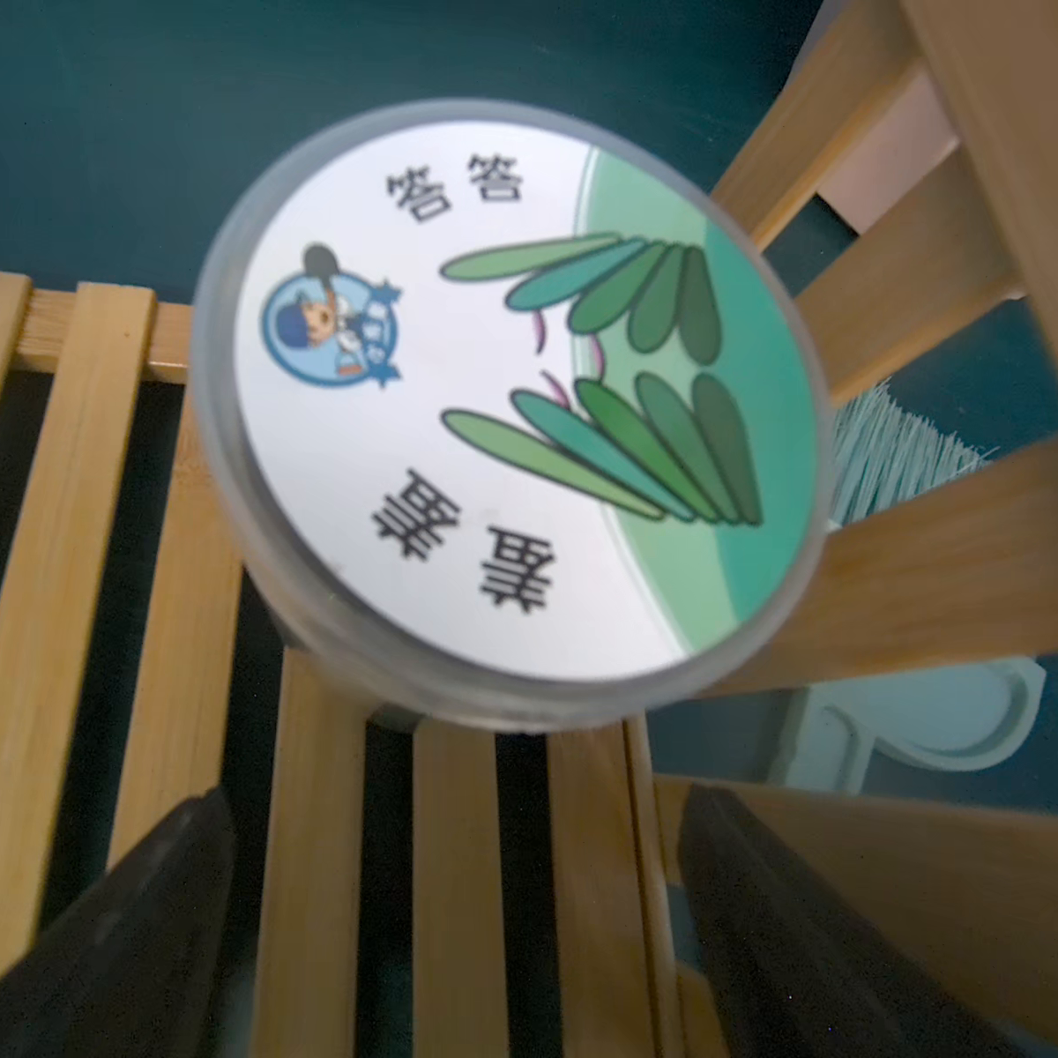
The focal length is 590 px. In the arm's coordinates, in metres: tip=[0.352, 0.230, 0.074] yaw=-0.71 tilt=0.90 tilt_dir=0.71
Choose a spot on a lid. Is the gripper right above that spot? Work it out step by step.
Lid: pixel (509, 380)
Going straight down, the gripper lands at: (413, 819)
Gap right in the picture ≈ 0.000 m
Gap up in the picture ≈ 0.052 m
Picture right, in the arm's axes = (cos(yaw), sin(yaw)) = (cos(-0.71), sin(-0.71)) = (0.758, -0.652)
Picture up, in the arm's axes = (-sin(yaw), cos(yaw)) = (0.652, 0.758)
Move = gap right × picture right + gap up × picture up = 0.000 × (0.758, -0.652) + 0.052 × (0.652, 0.758) = (0.034, 0.039) m
Goal = tip + move = (0.352, 0.230) + (0.034, 0.039) = (0.386, 0.269) m
Distance to move = √(0.034² + 0.039²) = 0.052 m
Lined up (within 0.02 m)? 0.052 ≥ 0.02, so no
